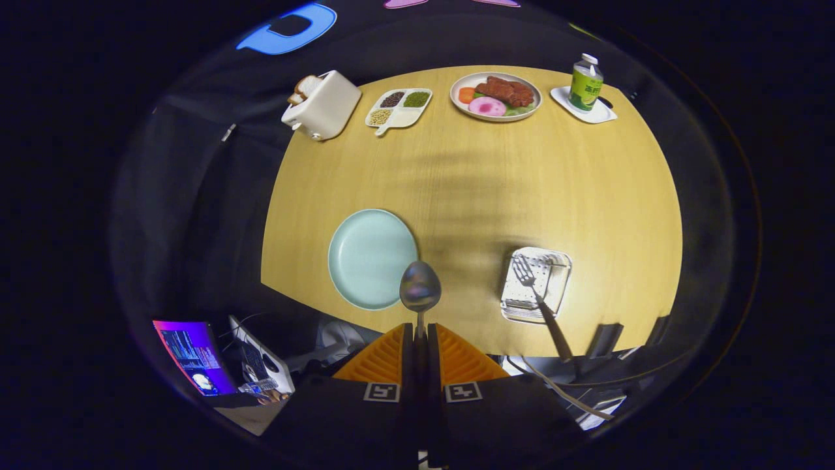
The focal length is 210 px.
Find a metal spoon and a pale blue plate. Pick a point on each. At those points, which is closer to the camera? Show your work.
Metal spoon: at (421, 292), depth ≈ 14.2 cm
Pale blue plate: at (372, 252), depth ≈ 40.6 cm
Comparison: 14.2 < 40.6
Closer to the camera: metal spoon
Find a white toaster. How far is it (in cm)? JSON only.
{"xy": [317, 118], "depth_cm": 40.3}
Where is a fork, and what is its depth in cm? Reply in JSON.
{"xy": [520, 265], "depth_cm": 30.2}
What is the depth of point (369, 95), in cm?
49.9
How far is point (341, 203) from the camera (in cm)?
45.7
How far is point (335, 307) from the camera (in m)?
0.436
